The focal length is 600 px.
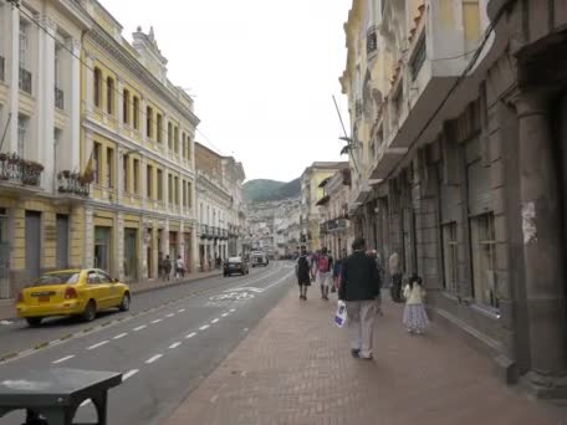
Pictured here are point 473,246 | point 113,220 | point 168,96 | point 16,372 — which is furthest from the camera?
point 168,96

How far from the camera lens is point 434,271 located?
13949mm

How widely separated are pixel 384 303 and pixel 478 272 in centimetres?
765

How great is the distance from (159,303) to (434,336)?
42.5ft

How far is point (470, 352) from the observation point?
30.4ft

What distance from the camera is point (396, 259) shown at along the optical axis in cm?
1688

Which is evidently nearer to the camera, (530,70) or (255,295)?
(530,70)

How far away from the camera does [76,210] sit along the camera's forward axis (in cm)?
2805

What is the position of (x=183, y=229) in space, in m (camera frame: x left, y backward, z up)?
(8.02, -48.38, -1.35)

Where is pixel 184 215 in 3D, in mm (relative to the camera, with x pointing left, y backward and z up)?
(8002, -48847, -255)

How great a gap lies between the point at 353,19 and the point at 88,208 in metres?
15.3

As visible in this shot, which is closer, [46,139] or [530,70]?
[530,70]

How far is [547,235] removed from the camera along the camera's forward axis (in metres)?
6.48

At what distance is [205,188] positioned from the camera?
191 feet

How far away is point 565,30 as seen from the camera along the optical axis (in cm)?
538

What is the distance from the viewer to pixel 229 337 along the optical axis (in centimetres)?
1249

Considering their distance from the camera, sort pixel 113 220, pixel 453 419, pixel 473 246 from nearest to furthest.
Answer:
pixel 453 419, pixel 473 246, pixel 113 220

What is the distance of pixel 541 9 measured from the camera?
5713 mm

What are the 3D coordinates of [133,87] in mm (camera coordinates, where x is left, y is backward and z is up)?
(8959, -36189, 7485)

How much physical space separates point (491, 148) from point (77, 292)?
466 inches

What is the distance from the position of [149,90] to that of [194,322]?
88.0ft

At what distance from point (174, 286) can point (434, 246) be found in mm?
22974

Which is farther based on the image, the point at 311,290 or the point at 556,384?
the point at 311,290
